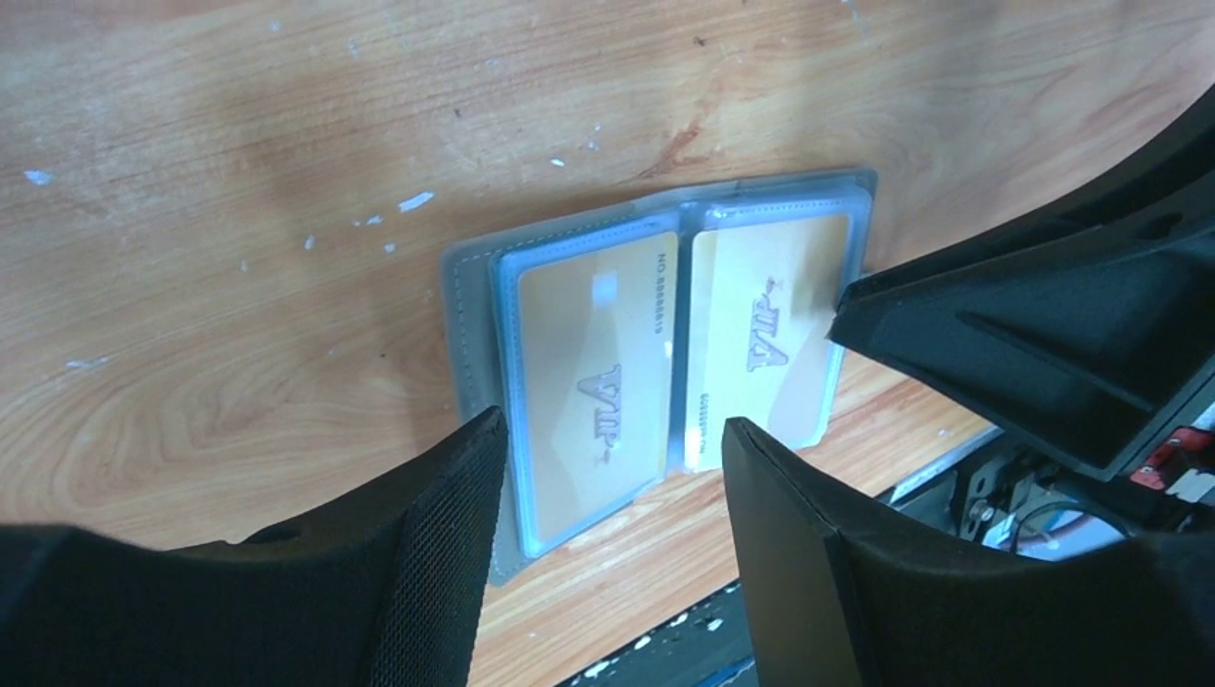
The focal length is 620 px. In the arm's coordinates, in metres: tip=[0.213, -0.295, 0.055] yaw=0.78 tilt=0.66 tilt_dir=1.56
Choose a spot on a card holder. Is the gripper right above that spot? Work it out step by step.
Card holder: pixel (583, 292)
Where the gripper would land: (577, 388)
Offset right in the picture ~ 0.002 m
Offset up in the picture ~ 0.026 m
Picture right, in the arm's axes = (cos(yaw), sin(yaw)) = (cos(0.78), sin(0.78)) = (0.711, 0.703)
Picture up, in the arm's axes = (-sin(yaw), cos(yaw)) = (-0.703, 0.711)
Move = offset right * picture right + offset up * picture up = 0.002 * (0.711, 0.703) + 0.026 * (-0.703, 0.711) = (-0.017, 0.020) m
Target = tip + move = (0.213, -0.295) + (-0.017, 0.020) = (0.196, -0.275) m
Length of the move = sqrt((-0.017)**2 + 0.020**2) = 0.026 m
Lined up (within 0.02 m)? 0.026 >= 0.02, so no
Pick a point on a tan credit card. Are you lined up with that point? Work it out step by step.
Tan credit card: pixel (765, 265)
Where the gripper would land: (577, 388)
Offset right in the picture ~ 0.067 m
Offset up in the picture ~ 0.024 m
Picture right, in the arm's axes = (cos(yaw), sin(yaw)) = (cos(0.78), sin(0.78)) = (0.711, 0.703)
Picture up, in the arm's axes = (-sin(yaw), cos(yaw)) = (-0.703, 0.711)
Move = offset right * picture right + offset up * picture up = 0.067 * (0.711, 0.703) + 0.024 * (-0.703, 0.711) = (0.031, 0.064) m
Target = tip + move = (0.213, -0.295) + (0.031, 0.064) = (0.244, -0.231) m
Length of the move = sqrt(0.031**2 + 0.064**2) = 0.071 m
Lined up (within 0.02 m)? 0.071 >= 0.02, so no
